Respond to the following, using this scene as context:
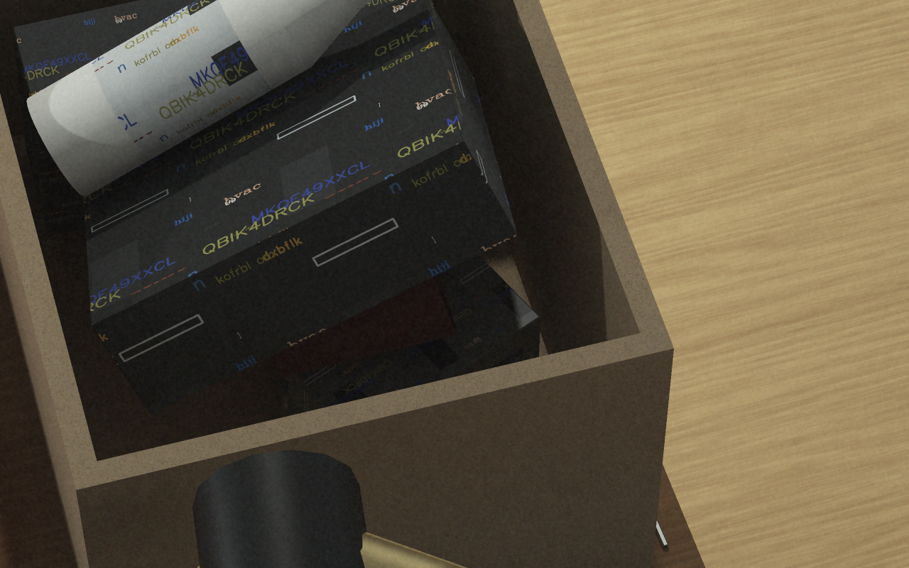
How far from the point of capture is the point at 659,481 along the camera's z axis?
5.782 ft

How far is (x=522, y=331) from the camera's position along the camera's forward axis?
6.045ft

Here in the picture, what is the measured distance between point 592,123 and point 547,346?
3.758 feet

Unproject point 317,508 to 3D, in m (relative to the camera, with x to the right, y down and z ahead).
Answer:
(-0.061, 0.100, 1.499)

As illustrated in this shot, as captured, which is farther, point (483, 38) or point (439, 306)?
point (483, 38)

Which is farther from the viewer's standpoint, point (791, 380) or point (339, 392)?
point (791, 380)

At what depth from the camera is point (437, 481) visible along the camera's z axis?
170.1cm

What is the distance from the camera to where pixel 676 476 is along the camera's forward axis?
2.831m

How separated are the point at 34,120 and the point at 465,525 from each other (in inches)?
12.09

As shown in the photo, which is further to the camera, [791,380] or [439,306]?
[791,380]

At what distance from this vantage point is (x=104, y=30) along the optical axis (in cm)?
182.6

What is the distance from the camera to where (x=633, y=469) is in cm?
174.6

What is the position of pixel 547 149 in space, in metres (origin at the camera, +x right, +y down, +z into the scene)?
(0.049, -0.071, 1.790)

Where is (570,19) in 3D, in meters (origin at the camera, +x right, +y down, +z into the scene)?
(0.107, -0.244, 3.114)

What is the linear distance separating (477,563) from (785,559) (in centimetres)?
104.2

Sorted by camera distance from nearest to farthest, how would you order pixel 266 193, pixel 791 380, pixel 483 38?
pixel 266 193, pixel 483 38, pixel 791 380

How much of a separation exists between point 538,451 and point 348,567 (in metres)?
0.236

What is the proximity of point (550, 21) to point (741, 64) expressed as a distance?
0.180 meters

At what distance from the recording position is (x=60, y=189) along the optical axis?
1903 mm

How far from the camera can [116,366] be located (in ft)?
6.283

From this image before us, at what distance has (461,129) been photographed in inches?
66.02

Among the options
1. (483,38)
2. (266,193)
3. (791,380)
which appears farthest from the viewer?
(791,380)
